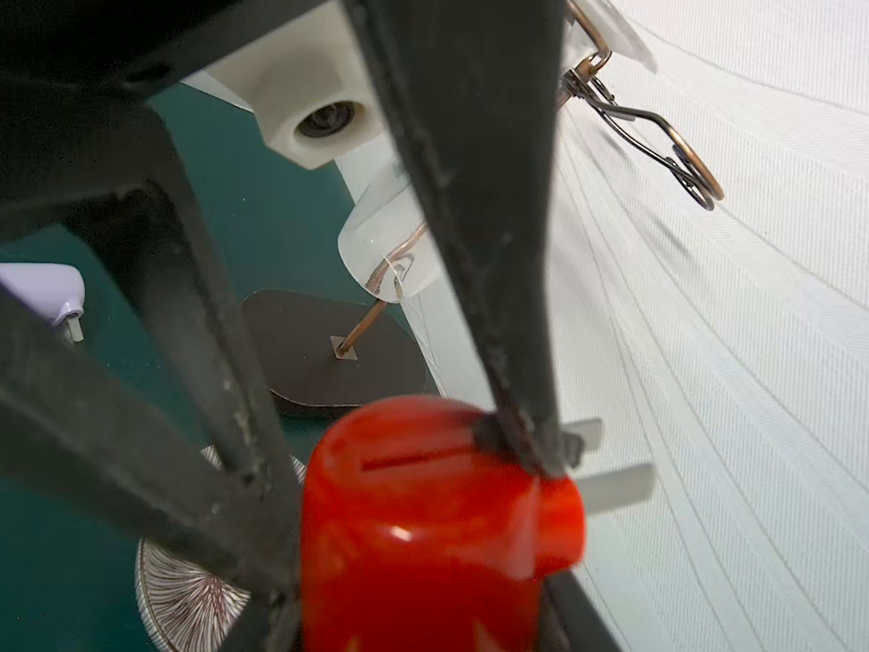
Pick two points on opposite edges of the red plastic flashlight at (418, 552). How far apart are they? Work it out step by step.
Physical size ≈ 4.3 cm
Opposite edges: (302, 552), (584, 552)
Size in pixels = 584 − 302 = 282 px
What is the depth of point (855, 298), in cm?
33.1
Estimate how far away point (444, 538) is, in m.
0.06
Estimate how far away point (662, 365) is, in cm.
41.6
